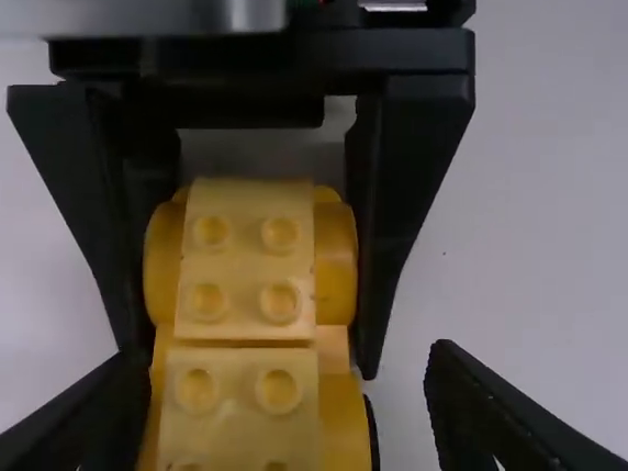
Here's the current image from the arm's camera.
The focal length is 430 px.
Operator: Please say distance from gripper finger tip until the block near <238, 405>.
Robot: Roughly 1.7cm.
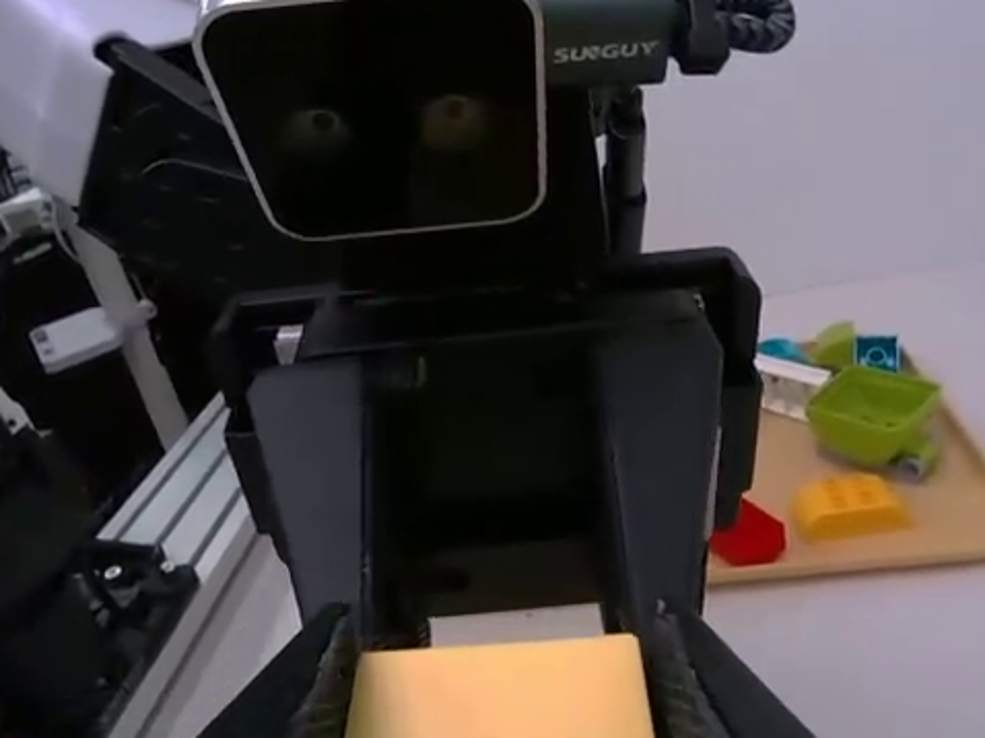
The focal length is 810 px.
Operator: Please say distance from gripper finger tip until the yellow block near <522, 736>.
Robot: Roughly 1.3cm.
